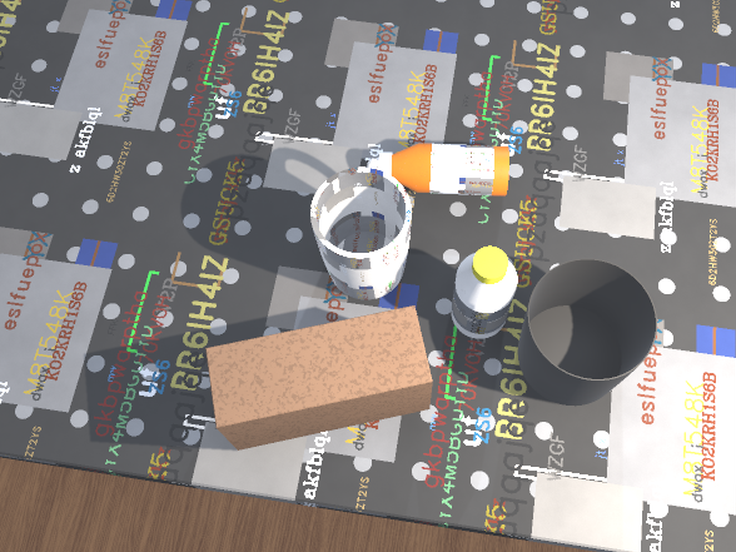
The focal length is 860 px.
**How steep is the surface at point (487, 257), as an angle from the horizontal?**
0°

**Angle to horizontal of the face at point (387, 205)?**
87°

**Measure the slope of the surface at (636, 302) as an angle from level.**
88°

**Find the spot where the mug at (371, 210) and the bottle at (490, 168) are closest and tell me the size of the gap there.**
1.6 cm

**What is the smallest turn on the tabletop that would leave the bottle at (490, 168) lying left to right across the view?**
4°

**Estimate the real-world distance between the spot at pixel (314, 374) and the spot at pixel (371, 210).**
19.2 cm

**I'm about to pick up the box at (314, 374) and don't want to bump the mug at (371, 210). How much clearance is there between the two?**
4.4 cm

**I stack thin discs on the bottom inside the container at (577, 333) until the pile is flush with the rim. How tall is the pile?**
10.6 cm

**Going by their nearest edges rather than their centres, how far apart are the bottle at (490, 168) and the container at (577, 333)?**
12.0 cm

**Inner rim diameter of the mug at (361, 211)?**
8.0 cm

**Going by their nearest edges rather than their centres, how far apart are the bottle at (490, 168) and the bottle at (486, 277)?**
9.2 cm

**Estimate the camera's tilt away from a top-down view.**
22°

